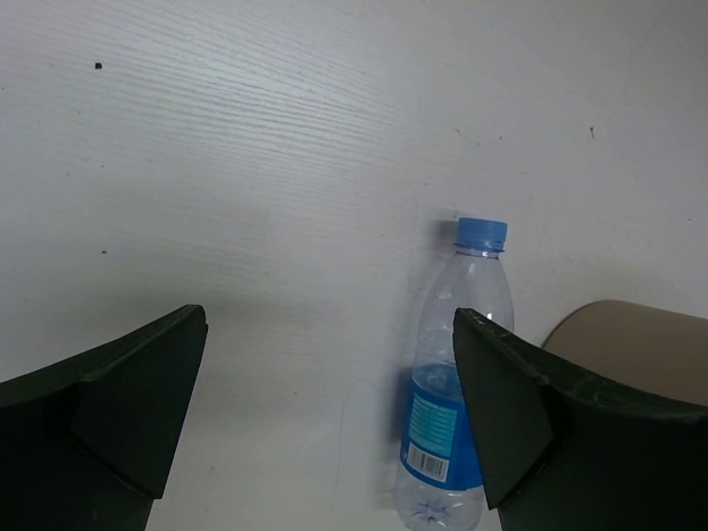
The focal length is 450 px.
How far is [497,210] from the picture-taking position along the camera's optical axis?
34.1 centimetres

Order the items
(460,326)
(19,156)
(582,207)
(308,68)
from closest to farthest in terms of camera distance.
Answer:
1. (460,326)
2. (19,156)
3. (308,68)
4. (582,207)

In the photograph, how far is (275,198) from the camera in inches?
10.96

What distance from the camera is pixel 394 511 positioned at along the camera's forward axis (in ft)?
1.180

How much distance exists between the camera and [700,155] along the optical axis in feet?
1.350

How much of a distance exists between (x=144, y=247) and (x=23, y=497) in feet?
0.681

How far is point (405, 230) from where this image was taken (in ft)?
1.034

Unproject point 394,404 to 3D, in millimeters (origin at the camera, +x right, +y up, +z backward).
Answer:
(31, -106, -339)

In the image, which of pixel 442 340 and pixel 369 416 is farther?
pixel 369 416

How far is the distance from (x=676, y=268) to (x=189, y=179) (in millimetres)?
442

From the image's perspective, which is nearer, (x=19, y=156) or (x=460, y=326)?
(x=460, y=326)

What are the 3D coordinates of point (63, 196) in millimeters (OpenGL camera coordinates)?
(-158, 38, -236)

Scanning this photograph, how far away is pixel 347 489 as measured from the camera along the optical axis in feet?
1.113

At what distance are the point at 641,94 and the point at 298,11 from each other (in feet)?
0.962

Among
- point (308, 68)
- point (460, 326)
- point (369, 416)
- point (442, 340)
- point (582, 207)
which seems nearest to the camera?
point (460, 326)

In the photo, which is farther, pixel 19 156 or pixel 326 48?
pixel 326 48

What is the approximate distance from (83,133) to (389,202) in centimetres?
18.7

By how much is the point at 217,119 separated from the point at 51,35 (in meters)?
0.089

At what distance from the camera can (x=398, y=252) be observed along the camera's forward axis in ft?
1.038

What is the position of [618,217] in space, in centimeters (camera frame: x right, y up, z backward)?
(22.9, 4.1, -38.8)

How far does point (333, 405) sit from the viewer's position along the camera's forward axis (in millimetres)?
321

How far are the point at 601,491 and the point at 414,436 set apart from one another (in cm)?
25.4

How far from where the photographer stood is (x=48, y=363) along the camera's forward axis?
0.249m
